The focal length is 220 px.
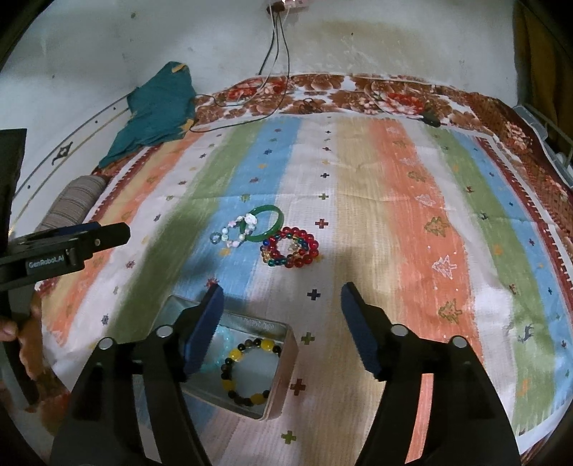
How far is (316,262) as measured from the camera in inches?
11.48

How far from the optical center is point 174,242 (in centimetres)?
35.2

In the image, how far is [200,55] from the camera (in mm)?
745

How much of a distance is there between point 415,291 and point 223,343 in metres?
0.246

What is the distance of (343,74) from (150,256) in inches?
36.63

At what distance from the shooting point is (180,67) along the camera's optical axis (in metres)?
0.775

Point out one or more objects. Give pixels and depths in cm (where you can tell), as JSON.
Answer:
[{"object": "open metal tin", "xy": [283, 362], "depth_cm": 16.0}, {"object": "pale blue beaded bracelet", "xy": [222, 344]}, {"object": "green bangle", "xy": [273, 224]}, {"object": "small ring", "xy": [215, 238]}, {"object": "striped cloth", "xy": [411, 200], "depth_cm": 33.3}]

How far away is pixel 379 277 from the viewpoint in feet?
0.861

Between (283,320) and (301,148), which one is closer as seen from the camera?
(283,320)

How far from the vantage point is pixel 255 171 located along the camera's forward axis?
456mm

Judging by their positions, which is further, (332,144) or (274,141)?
(274,141)

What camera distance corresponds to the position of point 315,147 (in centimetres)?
48.4

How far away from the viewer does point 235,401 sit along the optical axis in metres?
0.182

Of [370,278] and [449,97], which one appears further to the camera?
[449,97]

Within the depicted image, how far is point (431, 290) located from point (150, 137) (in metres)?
0.990

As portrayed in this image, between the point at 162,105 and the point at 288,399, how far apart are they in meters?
1.070

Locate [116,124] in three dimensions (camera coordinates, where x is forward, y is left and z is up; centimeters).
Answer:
(81.5, 91.1, 58.9)

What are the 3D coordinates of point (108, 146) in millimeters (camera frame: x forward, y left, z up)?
(791, 915, 452)
